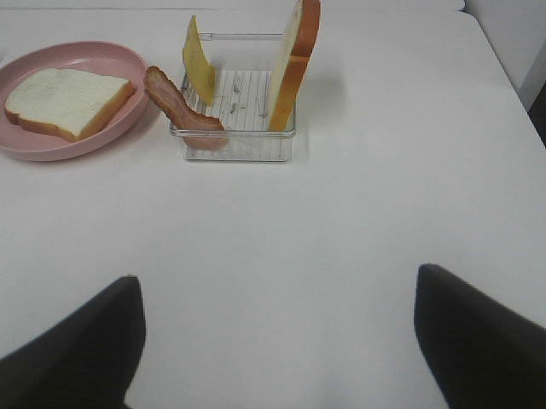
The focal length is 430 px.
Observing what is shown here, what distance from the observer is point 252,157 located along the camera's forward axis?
18.56 inches

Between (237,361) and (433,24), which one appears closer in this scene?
(237,361)

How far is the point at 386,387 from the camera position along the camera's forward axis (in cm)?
32.4

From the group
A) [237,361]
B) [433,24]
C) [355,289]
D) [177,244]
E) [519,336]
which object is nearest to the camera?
[519,336]

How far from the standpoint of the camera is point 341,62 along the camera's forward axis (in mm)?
592

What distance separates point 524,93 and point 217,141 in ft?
1.28

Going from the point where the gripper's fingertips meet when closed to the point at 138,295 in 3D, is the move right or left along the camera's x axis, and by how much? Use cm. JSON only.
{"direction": "left", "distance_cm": 3.7}

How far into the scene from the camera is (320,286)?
0.38 meters

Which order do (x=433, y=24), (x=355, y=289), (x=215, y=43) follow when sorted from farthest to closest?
(x=433, y=24), (x=215, y=43), (x=355, y=289)

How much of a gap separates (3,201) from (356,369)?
38.4cm

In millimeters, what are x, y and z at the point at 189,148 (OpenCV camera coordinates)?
(-91, -44, 466)

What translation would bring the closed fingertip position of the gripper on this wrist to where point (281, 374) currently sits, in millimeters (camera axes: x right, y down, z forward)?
(6, 113, 211)

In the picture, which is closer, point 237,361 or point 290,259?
point 237,361

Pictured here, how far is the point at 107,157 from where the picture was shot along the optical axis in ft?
1.59

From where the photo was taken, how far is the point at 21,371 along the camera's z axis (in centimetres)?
7.3

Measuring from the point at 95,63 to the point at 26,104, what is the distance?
11.5 cm

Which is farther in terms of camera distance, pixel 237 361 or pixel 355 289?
pixel 355 289

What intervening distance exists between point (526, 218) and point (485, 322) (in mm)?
393

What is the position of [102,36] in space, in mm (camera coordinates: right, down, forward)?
(-254, -229, 643)

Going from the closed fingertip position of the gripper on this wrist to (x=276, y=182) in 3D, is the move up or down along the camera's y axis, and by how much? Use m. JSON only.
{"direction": "up", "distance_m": 0.038}

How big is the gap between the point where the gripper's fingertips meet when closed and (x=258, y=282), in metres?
0.27

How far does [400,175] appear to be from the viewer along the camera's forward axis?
0.46m

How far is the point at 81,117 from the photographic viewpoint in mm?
490

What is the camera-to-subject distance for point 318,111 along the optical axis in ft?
1.74

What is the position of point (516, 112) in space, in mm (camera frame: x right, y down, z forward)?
(294, -93, 520)

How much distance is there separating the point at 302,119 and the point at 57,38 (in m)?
0.40

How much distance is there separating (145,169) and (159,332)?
18.9cm
